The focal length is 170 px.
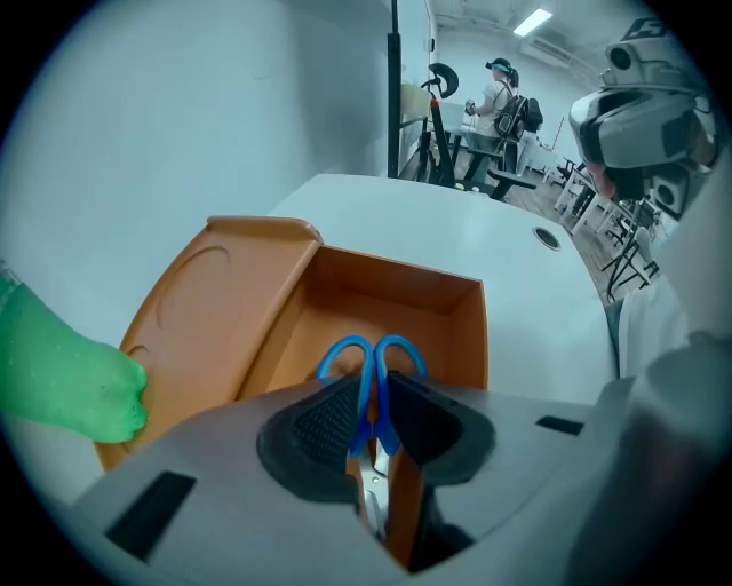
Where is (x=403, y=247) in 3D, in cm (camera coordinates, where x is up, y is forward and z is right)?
(5.3, 20.8, 4.4)

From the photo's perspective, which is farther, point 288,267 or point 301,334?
point 301,334

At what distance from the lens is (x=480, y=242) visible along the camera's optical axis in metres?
0.215

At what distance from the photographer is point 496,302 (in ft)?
0.528

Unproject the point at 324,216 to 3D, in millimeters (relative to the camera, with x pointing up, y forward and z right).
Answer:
(115, 253, -68)

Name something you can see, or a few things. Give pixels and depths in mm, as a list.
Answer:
- open orange box [394,288]: 137 mm

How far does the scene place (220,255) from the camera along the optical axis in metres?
0.112

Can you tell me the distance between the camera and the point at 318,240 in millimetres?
118

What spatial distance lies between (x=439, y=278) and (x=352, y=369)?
0.103 meters

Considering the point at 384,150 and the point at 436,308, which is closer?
the point at 436,308

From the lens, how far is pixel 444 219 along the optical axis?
244 mm

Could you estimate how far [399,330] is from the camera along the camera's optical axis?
140mm

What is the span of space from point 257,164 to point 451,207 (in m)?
0.503

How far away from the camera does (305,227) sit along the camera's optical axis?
114 millimetres

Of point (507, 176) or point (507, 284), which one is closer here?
point (507, 284)

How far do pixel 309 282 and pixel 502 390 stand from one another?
0.193 meters

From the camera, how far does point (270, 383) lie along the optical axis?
11.5cm

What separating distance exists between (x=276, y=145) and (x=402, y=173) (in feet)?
6.890
